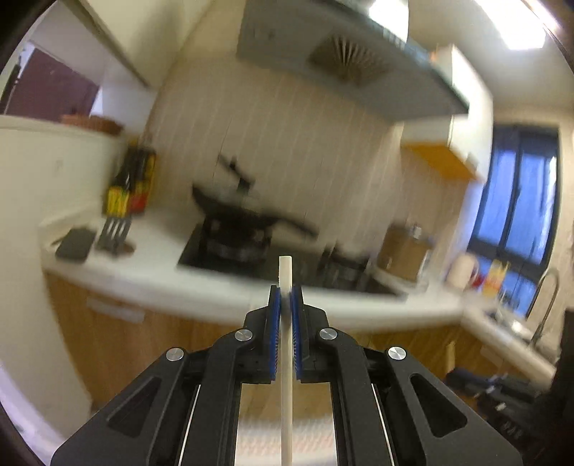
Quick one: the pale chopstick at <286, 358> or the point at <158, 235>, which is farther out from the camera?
The point at <158, 235>.
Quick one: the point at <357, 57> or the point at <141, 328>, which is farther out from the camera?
The point at <357, 57>.
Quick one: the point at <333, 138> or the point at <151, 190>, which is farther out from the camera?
The point at <333, 138>.
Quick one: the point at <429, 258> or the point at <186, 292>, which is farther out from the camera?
The point at <429, 258>.
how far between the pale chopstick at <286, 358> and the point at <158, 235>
58.4 centimetres.
